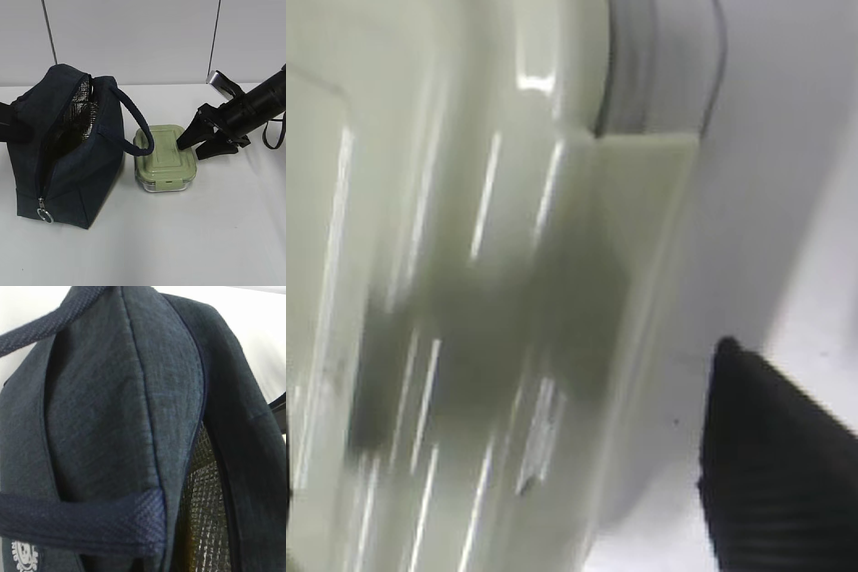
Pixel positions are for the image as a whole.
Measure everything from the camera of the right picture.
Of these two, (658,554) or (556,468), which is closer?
(556,468)

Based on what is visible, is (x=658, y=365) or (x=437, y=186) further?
(x=658, y=365)

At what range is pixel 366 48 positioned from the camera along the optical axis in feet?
0.380

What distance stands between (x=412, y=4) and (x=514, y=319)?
4.2 cm

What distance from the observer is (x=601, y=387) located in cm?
12.3

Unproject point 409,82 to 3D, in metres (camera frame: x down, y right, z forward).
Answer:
(-0.026, -0.021, 0.112)

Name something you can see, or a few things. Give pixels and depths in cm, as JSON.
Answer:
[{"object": "box lid", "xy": [391, 237], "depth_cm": 12.0}]

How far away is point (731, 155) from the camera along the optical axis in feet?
0.506

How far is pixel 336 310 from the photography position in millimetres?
133

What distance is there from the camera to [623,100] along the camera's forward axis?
0.106 meters

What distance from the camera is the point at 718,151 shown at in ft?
0.511

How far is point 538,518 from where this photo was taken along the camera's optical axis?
0.128m

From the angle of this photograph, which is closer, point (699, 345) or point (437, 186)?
point (437, 186)

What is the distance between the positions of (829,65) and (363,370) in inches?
3.35

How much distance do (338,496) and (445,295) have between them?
0.045 m

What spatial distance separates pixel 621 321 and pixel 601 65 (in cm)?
3.5

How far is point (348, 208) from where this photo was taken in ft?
0.412

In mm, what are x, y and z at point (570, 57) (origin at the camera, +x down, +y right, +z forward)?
(-26, 0, 100)
